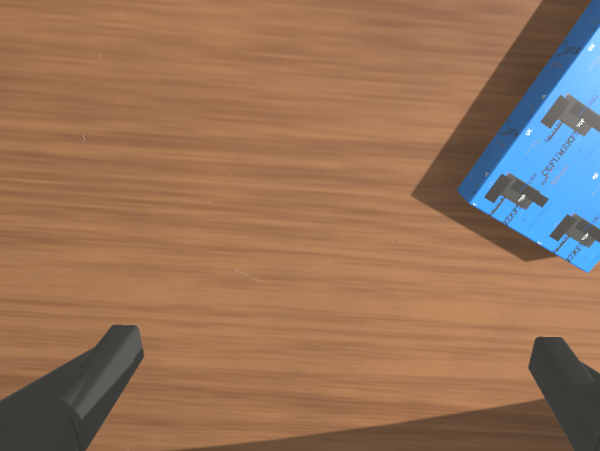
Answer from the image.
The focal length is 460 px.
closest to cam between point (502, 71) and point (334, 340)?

point (502, 71)

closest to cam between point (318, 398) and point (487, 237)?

point (487, 237)

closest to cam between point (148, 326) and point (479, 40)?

point (479, 40)

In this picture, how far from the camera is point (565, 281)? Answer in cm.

32.8

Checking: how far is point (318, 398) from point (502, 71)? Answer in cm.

28.3

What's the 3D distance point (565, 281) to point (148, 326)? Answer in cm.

32.0

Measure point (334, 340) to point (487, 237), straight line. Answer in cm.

14.0

